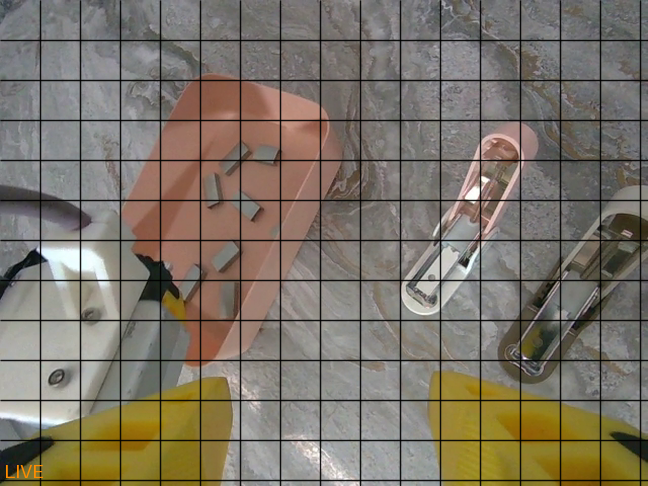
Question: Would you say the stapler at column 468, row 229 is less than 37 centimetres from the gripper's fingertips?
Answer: yes

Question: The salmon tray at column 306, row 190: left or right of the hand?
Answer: Left, I think.

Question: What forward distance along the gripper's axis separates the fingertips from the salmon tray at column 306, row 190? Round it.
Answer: Looks like 16 centimetres.

